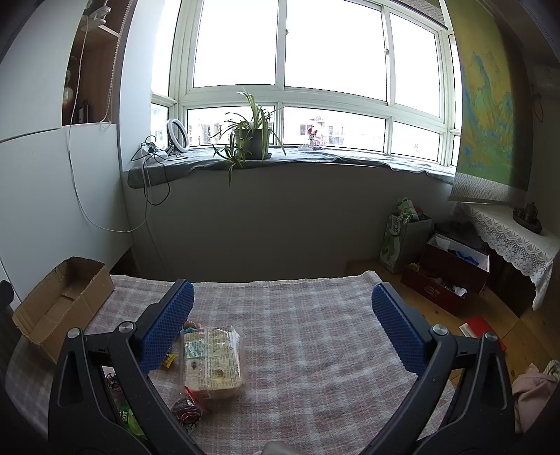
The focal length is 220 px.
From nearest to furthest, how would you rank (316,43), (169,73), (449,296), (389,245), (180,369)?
(180,369)
(449,296)
(389,245)
(169,73)
(316,43)

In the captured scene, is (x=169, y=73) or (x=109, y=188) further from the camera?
(x=169, y=73)

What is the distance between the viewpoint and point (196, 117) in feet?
4.39

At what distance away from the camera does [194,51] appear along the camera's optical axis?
108.3 cm

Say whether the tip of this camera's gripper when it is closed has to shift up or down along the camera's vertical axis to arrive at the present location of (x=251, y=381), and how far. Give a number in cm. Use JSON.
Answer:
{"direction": "down", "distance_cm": 18.2}

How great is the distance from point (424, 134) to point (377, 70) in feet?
2.37

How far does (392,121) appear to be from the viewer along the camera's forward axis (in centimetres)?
146.3

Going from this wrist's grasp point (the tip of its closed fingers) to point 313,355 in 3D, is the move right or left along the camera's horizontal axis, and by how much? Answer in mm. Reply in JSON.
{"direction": "right", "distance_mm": 47}

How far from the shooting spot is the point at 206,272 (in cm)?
85.8

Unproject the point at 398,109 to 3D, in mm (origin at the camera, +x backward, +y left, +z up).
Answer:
(-1424, -974, 928)

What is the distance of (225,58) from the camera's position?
3.854 ft

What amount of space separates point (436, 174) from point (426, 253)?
41.1 centimetres

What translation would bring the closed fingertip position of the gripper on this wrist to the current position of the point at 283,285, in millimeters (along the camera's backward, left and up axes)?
(-295, -3, -96)

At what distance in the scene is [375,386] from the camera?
0.21 meters

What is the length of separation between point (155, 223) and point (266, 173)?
48.7 cm

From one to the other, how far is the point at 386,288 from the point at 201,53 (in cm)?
172.4

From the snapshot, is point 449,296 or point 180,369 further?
point 449,296

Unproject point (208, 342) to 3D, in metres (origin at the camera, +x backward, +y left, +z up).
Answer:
(-0.252, 0.100, -0.168)

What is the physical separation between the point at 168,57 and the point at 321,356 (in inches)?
68.48

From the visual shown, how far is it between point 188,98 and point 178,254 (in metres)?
1.10

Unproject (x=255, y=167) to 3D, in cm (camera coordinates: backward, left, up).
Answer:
(-73.2, 9.0, 18.5)

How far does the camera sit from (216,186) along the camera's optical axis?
2.424 ft

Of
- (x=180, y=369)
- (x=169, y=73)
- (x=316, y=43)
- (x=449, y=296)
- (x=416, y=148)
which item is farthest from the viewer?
(x=416, y=148)

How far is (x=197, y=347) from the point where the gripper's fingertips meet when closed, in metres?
0.21

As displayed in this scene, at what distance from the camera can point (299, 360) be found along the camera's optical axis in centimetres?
26.2

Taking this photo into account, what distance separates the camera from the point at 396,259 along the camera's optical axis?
80.9cm

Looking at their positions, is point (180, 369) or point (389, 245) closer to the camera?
point (180, 369)
